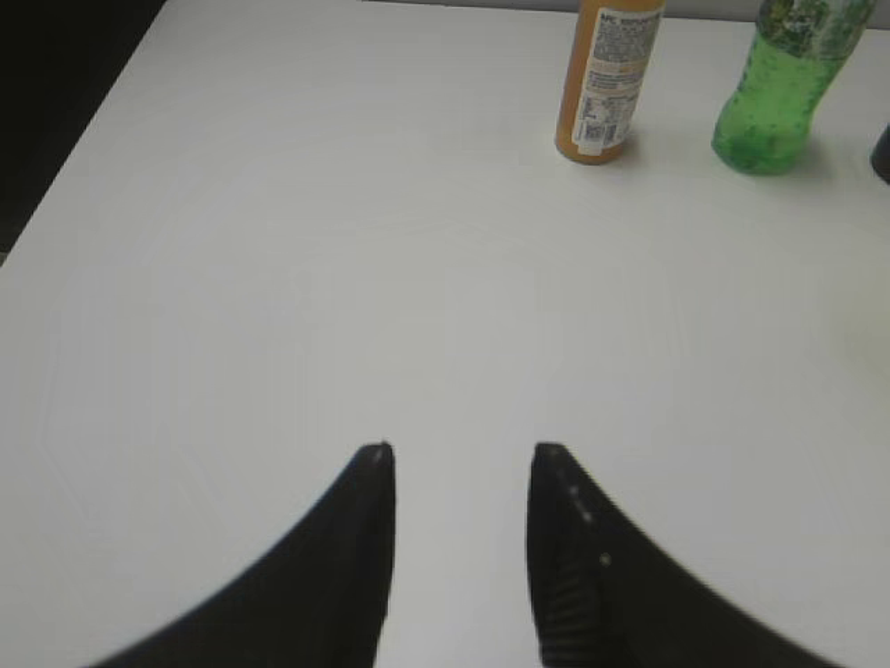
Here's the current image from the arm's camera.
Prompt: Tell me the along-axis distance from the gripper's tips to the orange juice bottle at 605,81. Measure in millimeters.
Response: 366 mm

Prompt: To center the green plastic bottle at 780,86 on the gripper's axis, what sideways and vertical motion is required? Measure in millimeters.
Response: Right: 208 mm / up: 54 mm

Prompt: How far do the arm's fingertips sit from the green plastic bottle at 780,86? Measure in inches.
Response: 16.6 in

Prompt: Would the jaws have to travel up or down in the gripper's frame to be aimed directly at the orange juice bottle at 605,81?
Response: Up

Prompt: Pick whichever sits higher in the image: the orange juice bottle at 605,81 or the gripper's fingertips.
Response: The orange juice bottle at 605,81

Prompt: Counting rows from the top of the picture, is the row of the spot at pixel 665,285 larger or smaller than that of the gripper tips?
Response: Smaller

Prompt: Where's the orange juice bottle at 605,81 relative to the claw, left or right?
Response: Right

